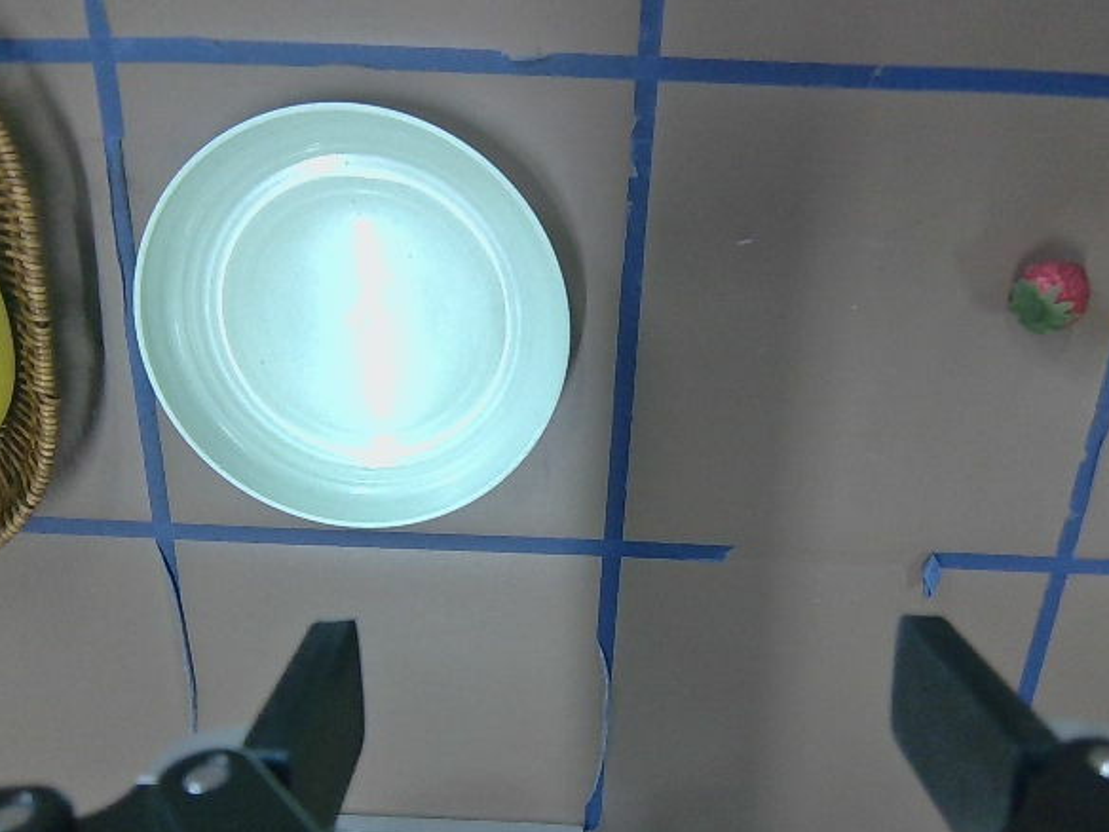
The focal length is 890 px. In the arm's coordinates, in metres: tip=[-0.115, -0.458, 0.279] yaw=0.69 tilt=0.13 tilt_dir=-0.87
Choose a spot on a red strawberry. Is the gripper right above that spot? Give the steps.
Red strawberry: at (1051, 293)
Where the gripper would land: (596, 308)
Gap right in the picture ≈ 0.199 m
Gap up in the picture ≈ 0.009 m
Picture right, in the arm's axes = (cos(yaw), sin(yaw)) = (cos(0.69), sin(0.69)) = (0.771, 0.637)
Picture up, in the arm's axes = (-sin(yaw), cos(yaw)) = (-0.637, 0.771)
Move = gap right × picture right + gap up × picture up = 0.199 × (0.771, 0.637) + 0.009 × (-0.637, 0.771) = (0.148, 0.134) m
Goal = tip + move = (-0.115, -0.458) + (0.148, 0.134) = (0.033, -0.324) m
Length of the move = √(0.148² + 0.134²) = 0.200 m
Lined up (within 0.02 m)? 0.200 ≥ 0.02, so no
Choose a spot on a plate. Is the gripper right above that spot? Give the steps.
Plate: at (350, 301)
Where the gripper would land: (596, 308)
Gap right in the picture ≈ -0.116 m
Gap up in the picture ≈ 0.007 m
Picture right, in the arm's axes = (cos(yaw), sin(yaw)) = (cos(0.69), sin(0.69)) = (0.771, 0.637)
Picture up, in the arm's axes = (-sin(yaw), cos(yaw)) = (-0.637, 0.771)
Move = gap right × picture right + gap up × picture up = -0.116 × (0.771, 0.637) + 0.007 × (-0.637, 0.771) = (-0.094, -0.068) m
Goal = tip + move = (-0.115, -0.458) + (-0.094, -0.068) = (-0.209, -0.526) m
Length of the move = √((-0.094)² + (-0.068)²) = 0.116 m
Lined up (within 0.02 m)? 0.116 ≥ 0.02, so no
